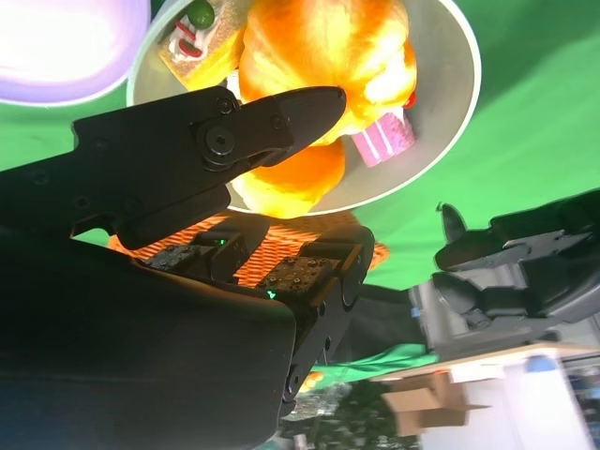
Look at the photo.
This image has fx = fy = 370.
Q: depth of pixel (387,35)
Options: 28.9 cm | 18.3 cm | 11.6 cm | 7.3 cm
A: 18.3 cm
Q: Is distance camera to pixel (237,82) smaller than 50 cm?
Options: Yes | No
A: Yes
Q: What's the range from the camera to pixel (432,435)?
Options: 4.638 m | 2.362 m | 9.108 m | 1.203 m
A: 2.362 m
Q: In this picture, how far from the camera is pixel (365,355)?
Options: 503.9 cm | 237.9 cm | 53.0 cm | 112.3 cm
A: 112.3 cm
